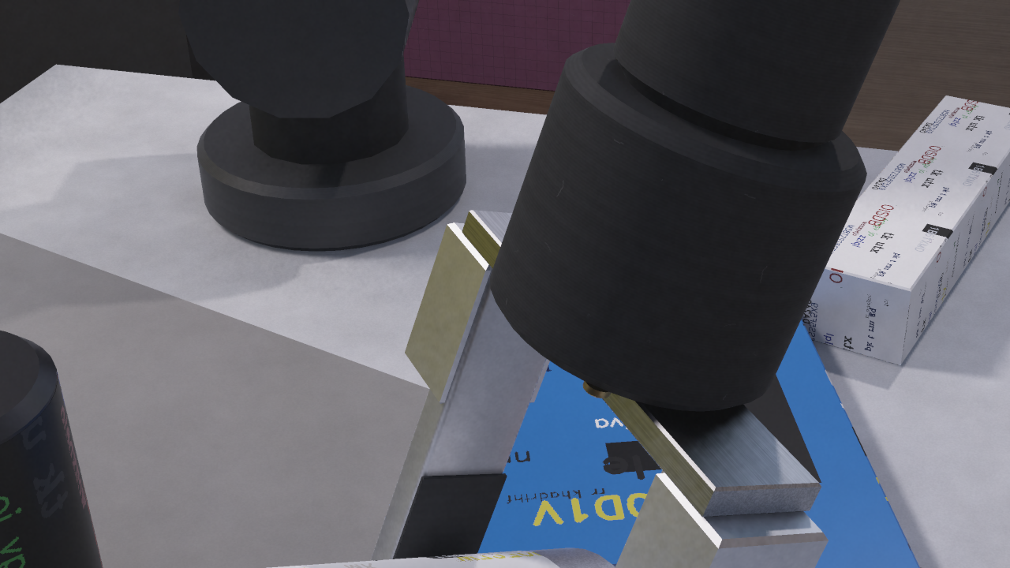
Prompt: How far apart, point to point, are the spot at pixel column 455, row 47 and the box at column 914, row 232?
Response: 228.0cm.

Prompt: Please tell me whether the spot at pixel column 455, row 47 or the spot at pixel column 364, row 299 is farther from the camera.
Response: The spot at pixel column 455, row 47.

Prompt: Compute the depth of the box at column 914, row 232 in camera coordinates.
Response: 62.9cm.

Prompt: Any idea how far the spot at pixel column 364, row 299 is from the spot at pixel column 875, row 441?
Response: 24.0cm.

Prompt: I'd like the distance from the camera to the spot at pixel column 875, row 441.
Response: 56.7cm.

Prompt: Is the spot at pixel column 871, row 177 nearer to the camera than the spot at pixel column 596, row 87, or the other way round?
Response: The spot at pixel column 596, row 87.

